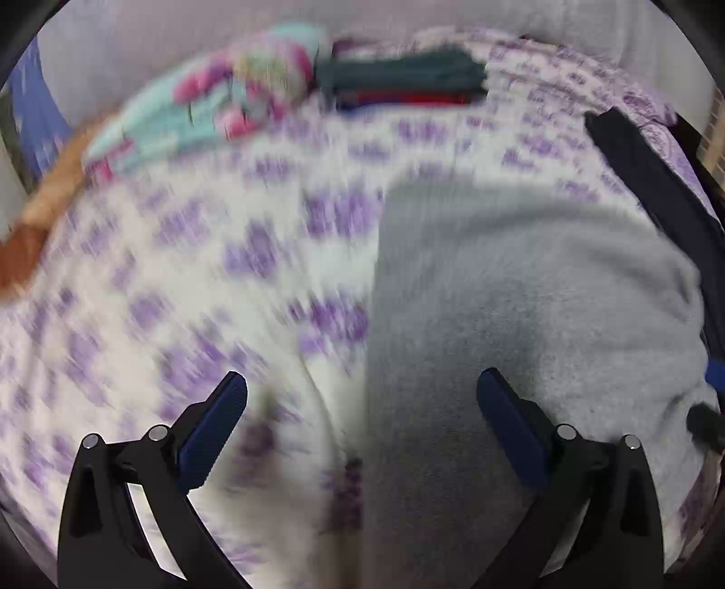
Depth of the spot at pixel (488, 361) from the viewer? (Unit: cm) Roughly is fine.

13

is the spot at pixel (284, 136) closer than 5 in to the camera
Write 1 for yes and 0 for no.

0

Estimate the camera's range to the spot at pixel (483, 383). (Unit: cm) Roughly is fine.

11

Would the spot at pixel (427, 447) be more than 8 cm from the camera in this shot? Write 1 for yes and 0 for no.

1

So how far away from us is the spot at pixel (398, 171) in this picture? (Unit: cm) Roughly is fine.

24

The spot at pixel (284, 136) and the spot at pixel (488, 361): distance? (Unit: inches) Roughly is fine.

12

